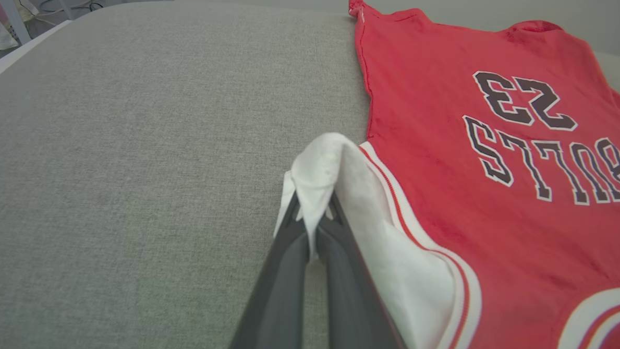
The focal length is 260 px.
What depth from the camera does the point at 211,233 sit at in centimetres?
15.3

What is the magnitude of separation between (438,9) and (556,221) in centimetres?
57.8

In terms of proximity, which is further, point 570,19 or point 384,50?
point 570,19

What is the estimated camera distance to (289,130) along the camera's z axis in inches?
7.95

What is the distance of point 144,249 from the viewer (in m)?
0.145

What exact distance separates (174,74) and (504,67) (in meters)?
0.362

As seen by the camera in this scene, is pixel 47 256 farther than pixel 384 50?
No

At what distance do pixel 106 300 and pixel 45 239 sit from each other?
5.8cm

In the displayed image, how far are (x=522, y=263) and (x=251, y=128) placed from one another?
0.677ft

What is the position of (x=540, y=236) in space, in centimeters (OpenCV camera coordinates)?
(15.9, 4.3, 17.3)

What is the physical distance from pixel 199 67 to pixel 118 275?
192 millimetres

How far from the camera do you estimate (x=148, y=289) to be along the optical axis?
0.135 metres

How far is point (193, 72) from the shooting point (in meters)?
0.235

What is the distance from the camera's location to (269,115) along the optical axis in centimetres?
20.9

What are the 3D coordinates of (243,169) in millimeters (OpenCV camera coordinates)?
(-47, -3, 178)

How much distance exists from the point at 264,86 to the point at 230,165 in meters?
0.091

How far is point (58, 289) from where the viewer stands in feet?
0.427

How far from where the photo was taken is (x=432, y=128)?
0.700 feet

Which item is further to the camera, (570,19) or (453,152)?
(570,19)

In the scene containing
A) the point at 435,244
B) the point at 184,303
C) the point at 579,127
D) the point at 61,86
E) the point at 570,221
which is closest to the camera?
the point at 184,303

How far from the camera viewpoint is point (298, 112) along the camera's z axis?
0.214 meters

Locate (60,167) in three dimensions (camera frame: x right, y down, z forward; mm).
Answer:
(-174, -5, 167)

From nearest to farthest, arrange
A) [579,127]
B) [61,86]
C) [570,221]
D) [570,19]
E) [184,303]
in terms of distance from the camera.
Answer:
[184,303] → [570,221] → [61,86] → [579,127] → [570,19]
